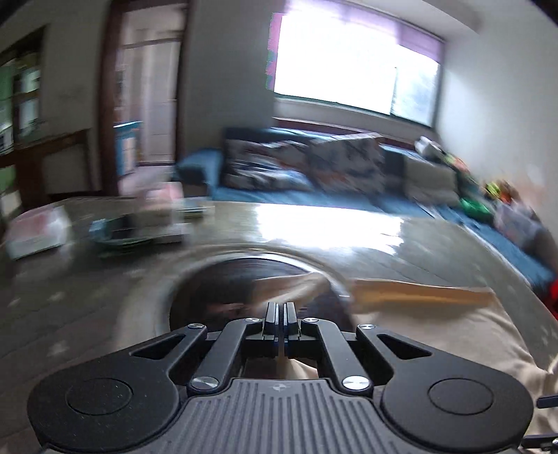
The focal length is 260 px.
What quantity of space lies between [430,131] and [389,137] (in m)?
0.784

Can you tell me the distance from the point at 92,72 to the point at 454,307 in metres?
2.772

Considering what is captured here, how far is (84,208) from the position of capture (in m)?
0.489

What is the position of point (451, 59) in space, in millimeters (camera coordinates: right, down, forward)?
(2070, -2285, 1999)

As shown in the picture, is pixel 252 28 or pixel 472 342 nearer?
pixel 472 342

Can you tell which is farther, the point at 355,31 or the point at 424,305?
the point at 355,31

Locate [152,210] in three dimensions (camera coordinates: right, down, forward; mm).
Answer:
(-221, -63, 401)

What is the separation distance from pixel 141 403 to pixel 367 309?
30.8 centimetres

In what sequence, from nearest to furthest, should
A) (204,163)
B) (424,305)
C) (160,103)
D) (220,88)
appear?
(424,305)
(204,163)
(220,88)
(160,103)

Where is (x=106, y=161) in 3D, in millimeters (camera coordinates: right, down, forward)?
(-1626, -789, 1886)

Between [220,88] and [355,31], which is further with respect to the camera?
[355,31]

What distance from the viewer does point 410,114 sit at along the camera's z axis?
2.588 metres

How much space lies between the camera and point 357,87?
7.983 feet

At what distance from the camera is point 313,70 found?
7.605ft

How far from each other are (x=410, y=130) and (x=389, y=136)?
1.082 feet

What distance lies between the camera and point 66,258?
1.054ft

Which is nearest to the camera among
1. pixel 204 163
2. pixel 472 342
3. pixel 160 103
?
pixel 472 342

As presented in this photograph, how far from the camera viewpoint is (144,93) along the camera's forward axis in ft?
10.546

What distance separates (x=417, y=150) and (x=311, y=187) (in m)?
1.368

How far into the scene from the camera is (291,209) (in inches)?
23.34

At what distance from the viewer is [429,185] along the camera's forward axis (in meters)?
1.983

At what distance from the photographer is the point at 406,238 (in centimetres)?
52.9

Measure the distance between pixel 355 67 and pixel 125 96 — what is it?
10.946ft
